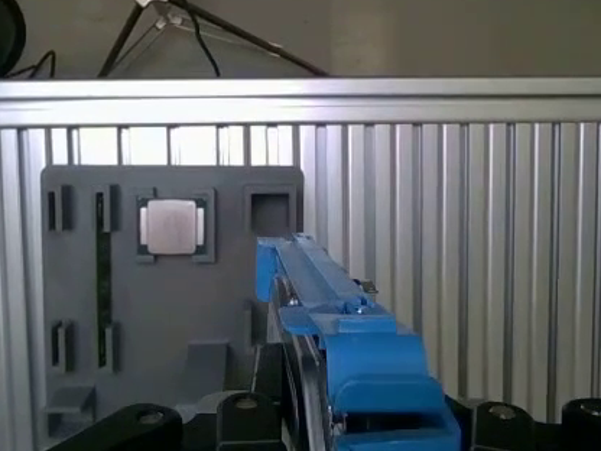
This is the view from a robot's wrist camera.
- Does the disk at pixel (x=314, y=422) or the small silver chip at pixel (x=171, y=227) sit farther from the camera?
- The small silver chip.
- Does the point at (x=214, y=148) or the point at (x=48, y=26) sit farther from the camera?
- The point at (x=48, y=26).
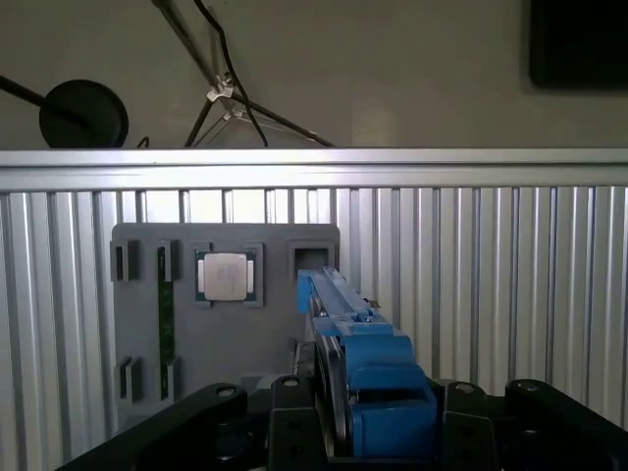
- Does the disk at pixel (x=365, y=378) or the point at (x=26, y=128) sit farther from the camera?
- The point at (x=26, y=128).
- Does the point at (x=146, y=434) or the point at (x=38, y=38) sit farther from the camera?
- The point at (x=38, y=38).
